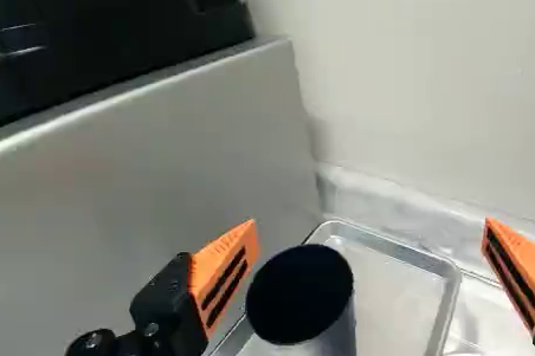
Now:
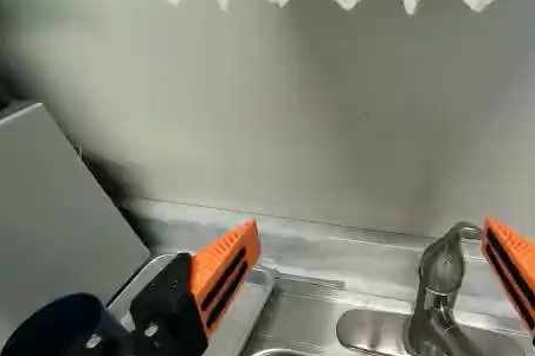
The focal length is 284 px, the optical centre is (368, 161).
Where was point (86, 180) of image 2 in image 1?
[301, 130]
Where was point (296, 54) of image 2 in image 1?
out of view
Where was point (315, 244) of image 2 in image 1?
hidden
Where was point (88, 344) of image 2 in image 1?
on the gripper
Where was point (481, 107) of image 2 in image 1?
out of view
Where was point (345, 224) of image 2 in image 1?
out of view
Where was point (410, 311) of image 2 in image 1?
out of view
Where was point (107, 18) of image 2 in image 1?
out of view
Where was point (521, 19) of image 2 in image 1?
out of view
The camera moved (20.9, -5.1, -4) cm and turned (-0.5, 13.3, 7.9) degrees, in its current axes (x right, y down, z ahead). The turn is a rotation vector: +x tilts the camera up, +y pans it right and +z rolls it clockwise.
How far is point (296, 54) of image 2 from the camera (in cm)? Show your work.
Same point in image 1: out of view, so can't triangulate
Estimated depth ≈ 30.9 cm
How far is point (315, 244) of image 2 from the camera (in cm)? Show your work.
Same point in image 1: hidden, so can't triangulate
Estimated depth ≈ 45.9 cm
